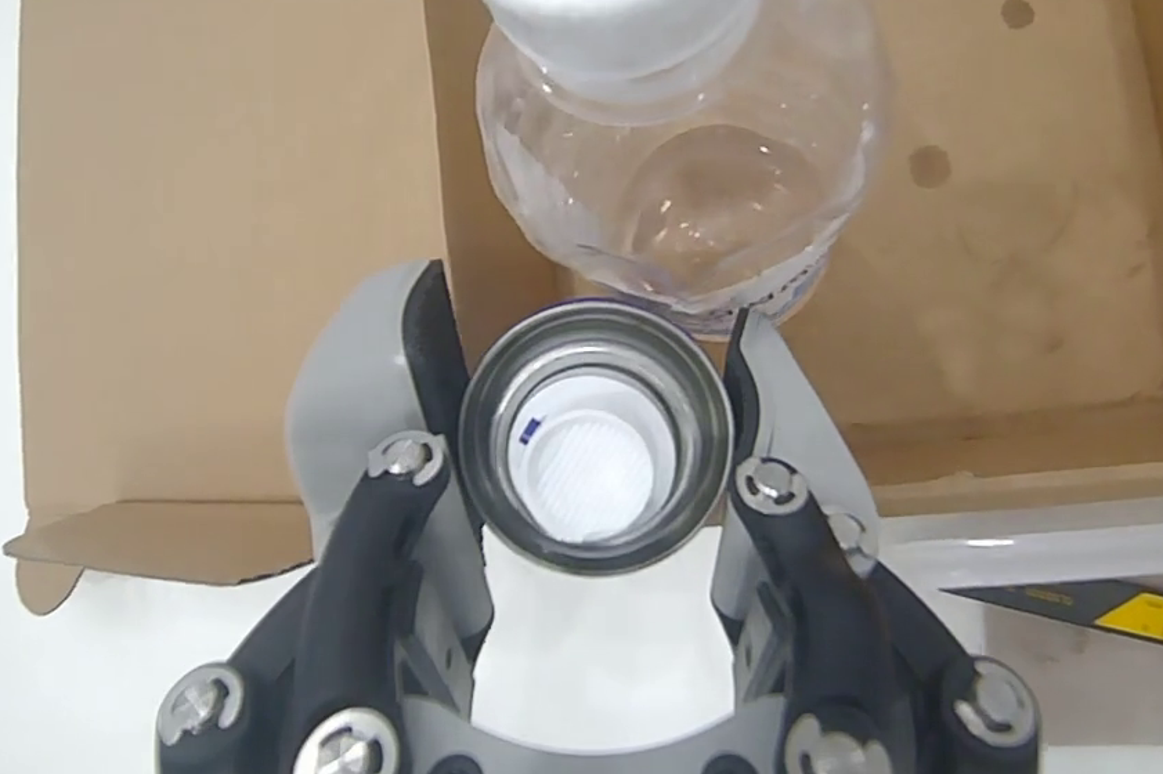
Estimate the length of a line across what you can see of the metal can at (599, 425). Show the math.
Actual size ≈ 4.4 cm
Edge pixels: (553, 566), (639, 309)
Size in pixels = √((639 − 553)² + (566 − 309)²) = 271 px
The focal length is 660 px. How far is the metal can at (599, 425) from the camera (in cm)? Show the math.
Depth = focal length × actual size ÷ size in pixels = 660 × 4.4 ÷ 271 = 10.7 cm
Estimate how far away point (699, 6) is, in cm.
5.7
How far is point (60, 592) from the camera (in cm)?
26.5
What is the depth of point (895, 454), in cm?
19.2
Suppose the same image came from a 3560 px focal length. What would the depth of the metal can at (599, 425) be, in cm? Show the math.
Depth = focal length × actual size ÷ size in pixels = 3560 × 4.4 ÷ 271 = 57.8 cm
